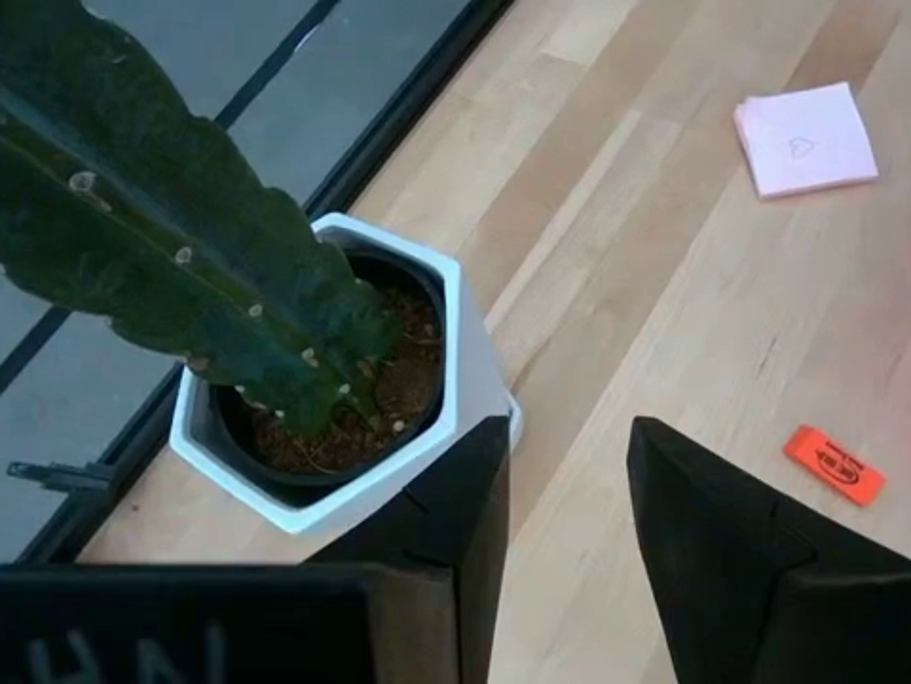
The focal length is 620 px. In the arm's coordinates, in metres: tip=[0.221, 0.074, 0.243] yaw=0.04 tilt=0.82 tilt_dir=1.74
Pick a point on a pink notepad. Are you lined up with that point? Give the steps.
Pink notepad: at (803, 135)
Spot straight below the gripper: (597, 590)
Error right in the picture: about 0.159 m
Error up in the picture: about 0.285 m
Picture right, in the arm's axes = (cos(yaw), sin(yaw)) = (cos(0.04), sin(0.04)) = (0.999, 0.040)
Picture up, in the arm's axes = (-sin(yaw), cos(yaw)) = (-0.040, 0.999)
Move = error right * picture right + error up * picture up = 0.159 * (0.999, 0.040) + 0.285 * (-0.040, 0.999) = (0.147, 0.291) m
Target = tip + move = (0.221, 0.074) + (0.147, 0.291) = (0.368, 0.365) m
Length of the move = sqrt(0.147^2 + 0.291^2) = 0.326 m
Lined up (within 0.02 m)? 0.326 >= 0.02, so no
